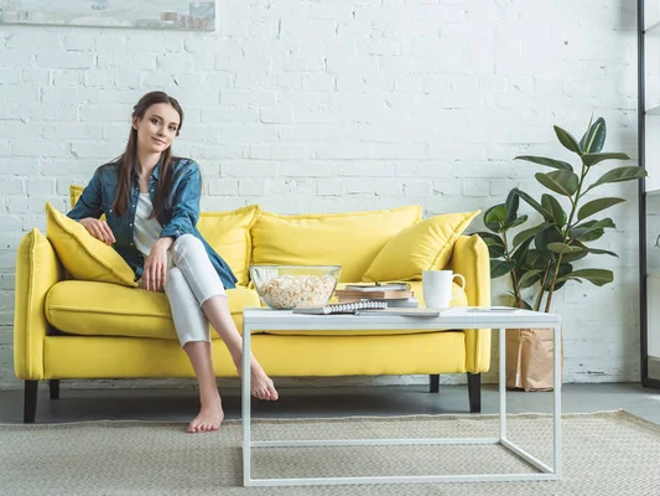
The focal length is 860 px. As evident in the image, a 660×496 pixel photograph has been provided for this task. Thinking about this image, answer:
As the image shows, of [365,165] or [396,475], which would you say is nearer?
[396,475]

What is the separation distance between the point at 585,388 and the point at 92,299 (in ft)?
6.87

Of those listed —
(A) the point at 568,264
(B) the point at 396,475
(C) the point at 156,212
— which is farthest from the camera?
(A) the point at 568,264

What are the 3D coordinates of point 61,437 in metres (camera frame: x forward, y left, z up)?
(2.47, 0.77, -0.54)

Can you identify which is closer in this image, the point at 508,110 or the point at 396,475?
the point at 396,475

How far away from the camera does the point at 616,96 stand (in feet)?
12.8

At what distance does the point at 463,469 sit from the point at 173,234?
1.18 meters

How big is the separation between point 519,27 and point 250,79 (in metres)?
1.23

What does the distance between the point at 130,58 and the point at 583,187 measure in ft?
6.76

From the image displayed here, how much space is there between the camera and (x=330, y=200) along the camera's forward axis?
3737 mm

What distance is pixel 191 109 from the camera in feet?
12.1

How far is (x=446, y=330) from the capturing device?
287cm

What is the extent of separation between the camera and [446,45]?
150 inches

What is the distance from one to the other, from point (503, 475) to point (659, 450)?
0.59 m

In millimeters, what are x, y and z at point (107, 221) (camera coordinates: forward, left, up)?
(2977, 772, 92)

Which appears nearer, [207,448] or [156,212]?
[207,448]

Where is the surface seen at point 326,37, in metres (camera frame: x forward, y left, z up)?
(3.75, 0.02, 0.92)

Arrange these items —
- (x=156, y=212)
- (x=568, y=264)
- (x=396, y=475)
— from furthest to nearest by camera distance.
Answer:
(x=568, y=264) > (x=156, y=212) > (x=396, y=475)

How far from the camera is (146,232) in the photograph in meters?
2.92

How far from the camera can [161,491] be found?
72.6 inches

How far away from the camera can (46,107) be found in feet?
11.8

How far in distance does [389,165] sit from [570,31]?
104cm

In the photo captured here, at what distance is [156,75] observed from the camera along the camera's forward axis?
367cm
